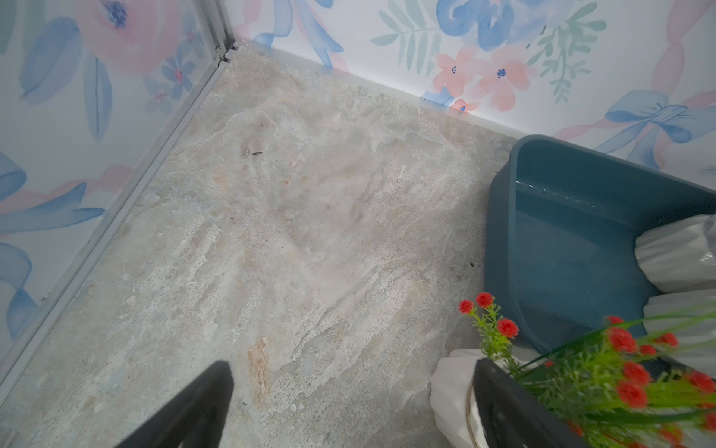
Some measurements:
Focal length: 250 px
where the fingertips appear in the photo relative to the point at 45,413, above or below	above
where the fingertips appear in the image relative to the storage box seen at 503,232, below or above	below
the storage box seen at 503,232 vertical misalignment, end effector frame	down: 4 cm
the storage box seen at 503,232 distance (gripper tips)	25 cm
